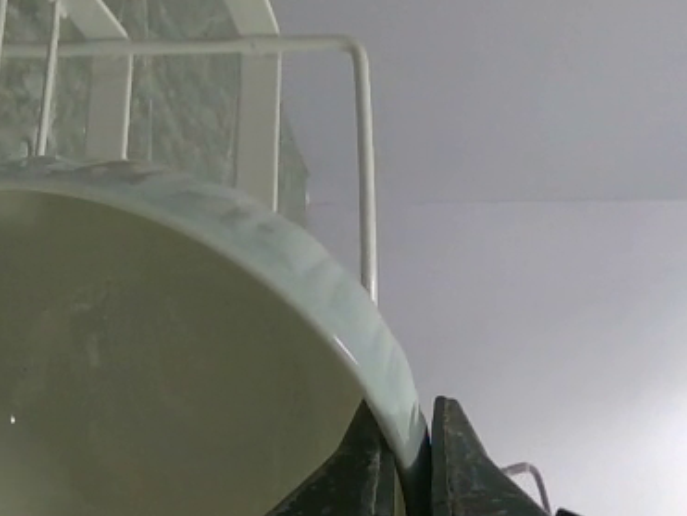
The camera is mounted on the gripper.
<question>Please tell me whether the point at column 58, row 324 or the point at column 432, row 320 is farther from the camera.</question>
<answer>The point at column 432, row 320 is the farther one.</answer>
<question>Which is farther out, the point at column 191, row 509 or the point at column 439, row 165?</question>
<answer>I'd go with the point at column 439, row 165.</answer>
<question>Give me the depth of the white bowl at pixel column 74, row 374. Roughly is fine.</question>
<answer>I'd estimate 16 cm.</answer>
